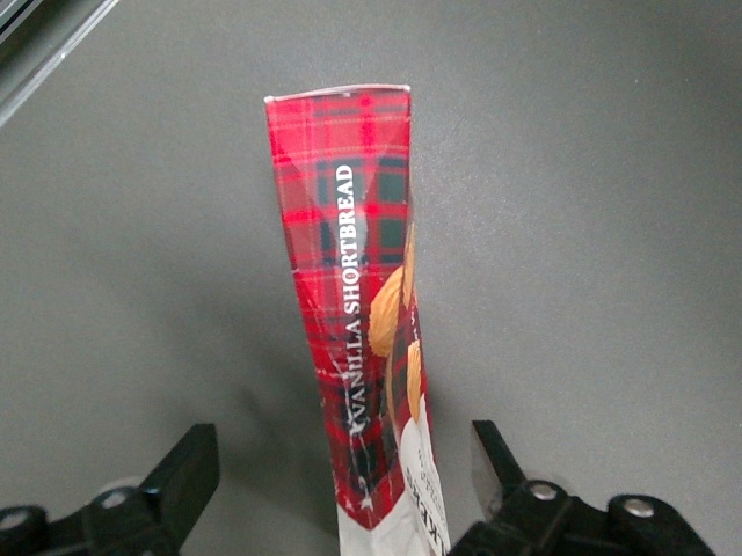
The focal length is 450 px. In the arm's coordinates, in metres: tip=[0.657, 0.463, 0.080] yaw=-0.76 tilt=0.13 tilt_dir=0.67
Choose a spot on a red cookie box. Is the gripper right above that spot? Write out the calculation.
Red cookie box: at (354, 290)
Where the gripper would land: (341, 427)
Error right in the picture ≈ 0.007 m
Error up in the picture ≈ 0.052 m
Picture right, in the arm's axes = (cos(yaw), sin(yaw)) = (cos(-0.76), sin(-0.76)) = (0.725, -0.689)
Picture up, in the arm's axes = (-sin(yaw), cos(yaw)) = (0.689, 0.725)
Move = error right × picture right + error up × picture up = 0.007 × (0.725, -0.689) + 0.052 × (0.689, 0.725) = (0.041, 0.033) m
Goal = tip + move = (0.657, 0.463) + (0.041, 0.033) = (0.698, 0.496) m
Distance to move = √(0.041² + 0.033²) = 0.053 m
Lined up (within 0.02 m)? 0.053 ≥ 0.02, so no
